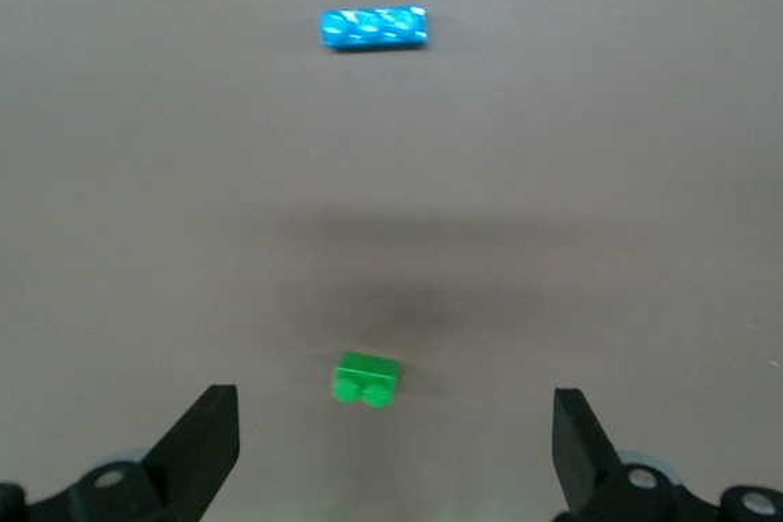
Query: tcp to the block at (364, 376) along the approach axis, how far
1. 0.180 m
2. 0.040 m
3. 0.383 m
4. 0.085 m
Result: 3
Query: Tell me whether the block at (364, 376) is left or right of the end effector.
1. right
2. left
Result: 2
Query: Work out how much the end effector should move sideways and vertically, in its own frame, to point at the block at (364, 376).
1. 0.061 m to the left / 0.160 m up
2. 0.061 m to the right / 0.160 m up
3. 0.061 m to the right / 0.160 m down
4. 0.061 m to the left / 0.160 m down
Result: 4
